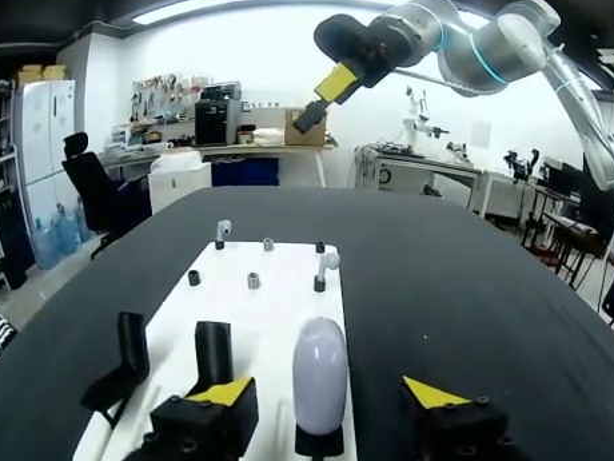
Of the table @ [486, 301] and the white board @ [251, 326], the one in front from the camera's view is the white board.
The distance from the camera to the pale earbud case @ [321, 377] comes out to 3.8 inches.
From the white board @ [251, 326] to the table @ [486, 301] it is 9.3 inches.
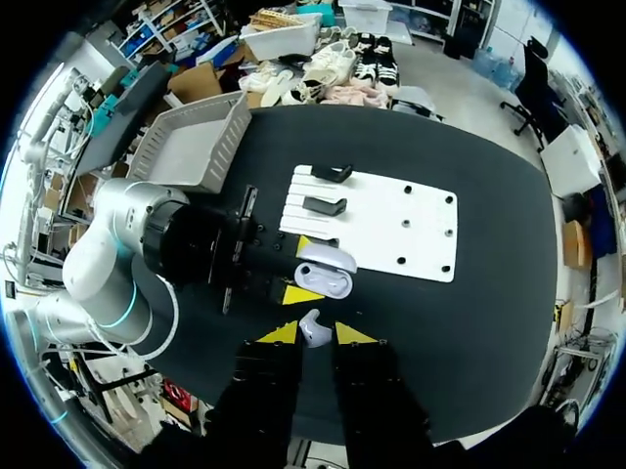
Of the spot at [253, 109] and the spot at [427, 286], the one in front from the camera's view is the spot at [427, 286].
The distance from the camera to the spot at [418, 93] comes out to 46.4 inches.
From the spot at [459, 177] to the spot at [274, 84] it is 32.5 inches.
